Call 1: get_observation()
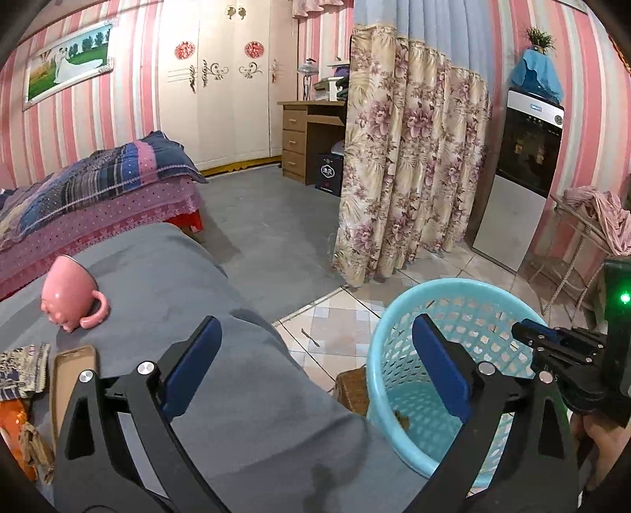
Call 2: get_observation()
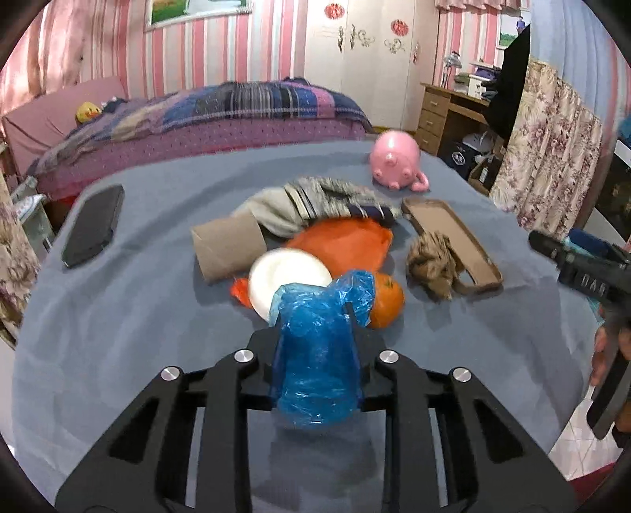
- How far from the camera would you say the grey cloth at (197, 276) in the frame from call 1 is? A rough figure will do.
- 28 cm
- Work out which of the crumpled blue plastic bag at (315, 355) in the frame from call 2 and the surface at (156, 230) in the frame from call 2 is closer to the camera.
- The crumpled blue plastic bag at (315, 355) in the frame from call 2
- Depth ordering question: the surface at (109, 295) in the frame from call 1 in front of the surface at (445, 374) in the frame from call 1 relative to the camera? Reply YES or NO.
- NO
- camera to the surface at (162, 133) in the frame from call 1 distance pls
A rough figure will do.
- 178 cm
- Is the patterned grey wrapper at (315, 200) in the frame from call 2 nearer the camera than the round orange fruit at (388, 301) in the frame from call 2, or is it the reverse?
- The round orange fruit
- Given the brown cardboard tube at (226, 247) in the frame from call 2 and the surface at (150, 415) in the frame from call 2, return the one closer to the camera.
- The surface at (150, 415) in the frame from call 2
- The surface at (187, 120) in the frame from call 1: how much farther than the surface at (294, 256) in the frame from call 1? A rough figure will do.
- 69 cm
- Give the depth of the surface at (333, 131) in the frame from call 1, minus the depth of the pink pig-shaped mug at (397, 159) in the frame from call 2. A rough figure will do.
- 160 cm
